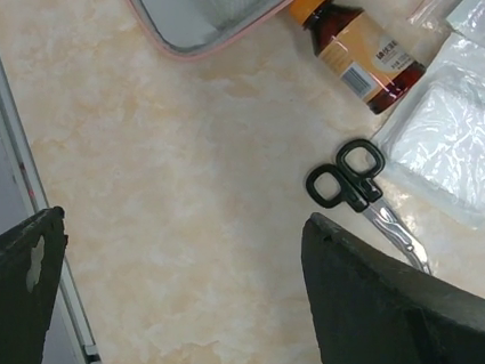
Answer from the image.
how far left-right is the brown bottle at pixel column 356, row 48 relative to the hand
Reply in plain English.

119 millimeters to the right to line up with the brown bottle at pixel column 356, row 48.

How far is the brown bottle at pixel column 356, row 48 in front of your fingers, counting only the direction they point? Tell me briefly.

It's 188 millimeters.

